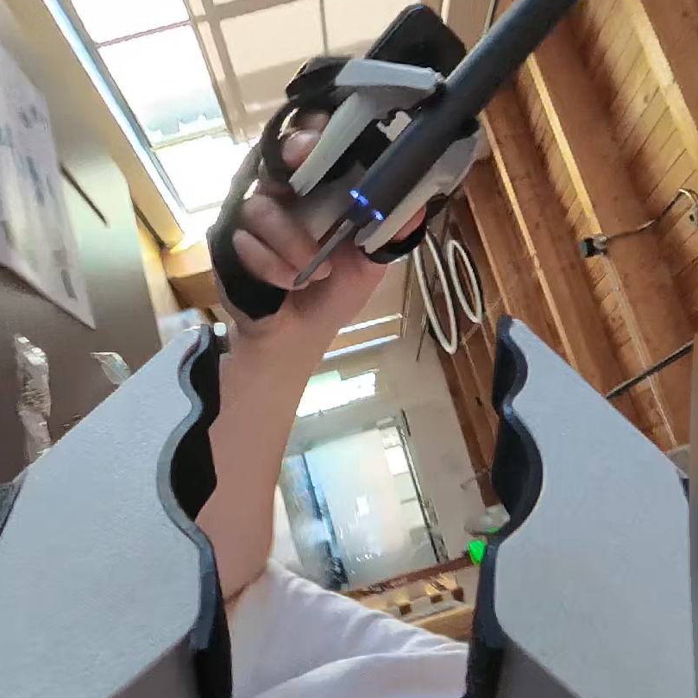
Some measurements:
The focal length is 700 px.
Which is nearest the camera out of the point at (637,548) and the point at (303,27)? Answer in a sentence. Out of the point at (637,548) and the point at (303,27), closest to the camera is the point at (637,548).
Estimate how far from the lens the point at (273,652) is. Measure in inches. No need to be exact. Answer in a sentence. The camera sees the point at (273,652) at a depth of 20 in.
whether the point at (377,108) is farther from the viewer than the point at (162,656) Yes
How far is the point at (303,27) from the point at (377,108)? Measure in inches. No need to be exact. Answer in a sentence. distance from the point at (303,27) to the point at (377,108) is roughly 210 in
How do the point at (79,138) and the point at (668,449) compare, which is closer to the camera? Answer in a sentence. Comparing how far the point at (79,138) and the point at (668,449) are from the camera, the nearer is the point at (79,138).
